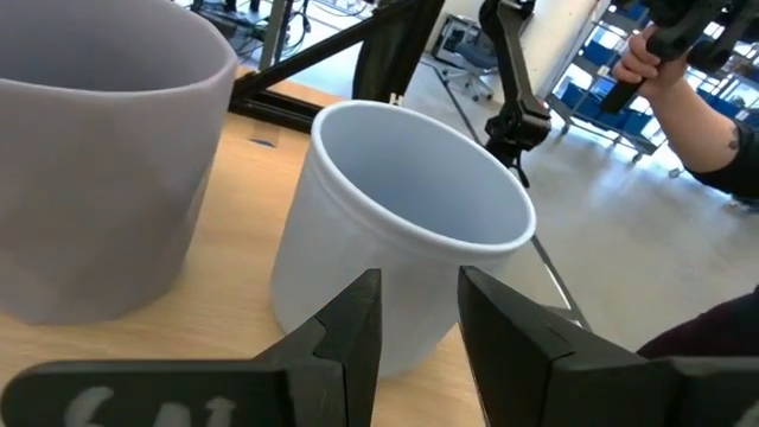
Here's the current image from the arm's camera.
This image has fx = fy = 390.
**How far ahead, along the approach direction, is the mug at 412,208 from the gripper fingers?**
8.5 cm

